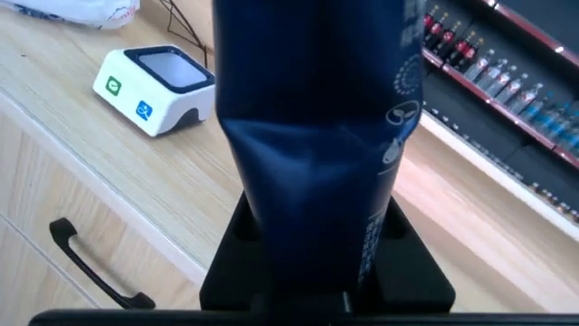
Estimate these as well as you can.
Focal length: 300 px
The surface at x=53, y=31 sits 38 centimetres from the camera.
Relative to the surface at x=102, y=185, the surface at x=422, y=168 is further back by 35 centimetres.
The picture puts the surface at x=365, y=214 at a depth of 6 centimetres.
